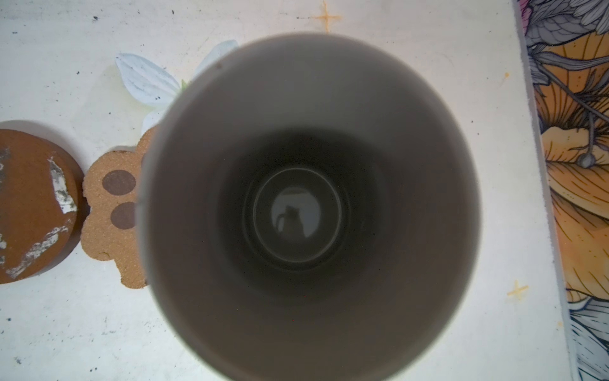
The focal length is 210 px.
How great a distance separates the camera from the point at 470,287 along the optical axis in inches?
8.02

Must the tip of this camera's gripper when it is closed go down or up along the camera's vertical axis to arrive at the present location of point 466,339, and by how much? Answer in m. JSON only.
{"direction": "down", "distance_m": 0.071}

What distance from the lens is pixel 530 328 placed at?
0.680 feet

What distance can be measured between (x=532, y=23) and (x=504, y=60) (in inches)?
4.87

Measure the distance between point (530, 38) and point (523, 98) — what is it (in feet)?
0.42

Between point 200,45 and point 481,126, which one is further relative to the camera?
point 481,126

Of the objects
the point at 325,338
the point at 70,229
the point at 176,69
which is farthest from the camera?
the point at 176,69

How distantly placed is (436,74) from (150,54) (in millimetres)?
268

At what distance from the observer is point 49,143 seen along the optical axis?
6.66 inches

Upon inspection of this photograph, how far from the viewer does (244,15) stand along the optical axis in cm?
19.7

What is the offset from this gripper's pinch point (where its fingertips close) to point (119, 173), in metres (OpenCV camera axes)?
(-0.144, -0.072, 0.079)

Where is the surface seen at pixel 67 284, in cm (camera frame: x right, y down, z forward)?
(-18.7, 6.2, 17.2)

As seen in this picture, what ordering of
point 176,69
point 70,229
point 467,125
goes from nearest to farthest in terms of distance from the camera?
point 70,229 < point 176,69 < point 467,125

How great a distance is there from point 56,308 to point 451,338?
1.121ft

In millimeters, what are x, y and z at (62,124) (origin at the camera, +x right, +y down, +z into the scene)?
(-196, -60, 178)

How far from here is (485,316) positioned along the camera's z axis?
204 mm

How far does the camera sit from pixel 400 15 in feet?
0.69

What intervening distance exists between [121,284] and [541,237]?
0.39 m

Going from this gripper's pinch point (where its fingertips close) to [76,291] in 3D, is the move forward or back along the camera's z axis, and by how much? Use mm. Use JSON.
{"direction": "forward", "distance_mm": 78}

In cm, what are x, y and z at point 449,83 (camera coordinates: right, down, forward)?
(15.0, -11.1, 21.2)

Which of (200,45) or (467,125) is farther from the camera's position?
(467,125)

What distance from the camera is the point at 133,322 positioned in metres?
0.17

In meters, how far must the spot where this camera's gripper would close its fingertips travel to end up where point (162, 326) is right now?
0.15

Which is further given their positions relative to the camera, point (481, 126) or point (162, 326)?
point (481, 126)

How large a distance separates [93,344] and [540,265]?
412mm

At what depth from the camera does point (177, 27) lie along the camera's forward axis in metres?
0.19

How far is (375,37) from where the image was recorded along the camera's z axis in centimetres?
20.7
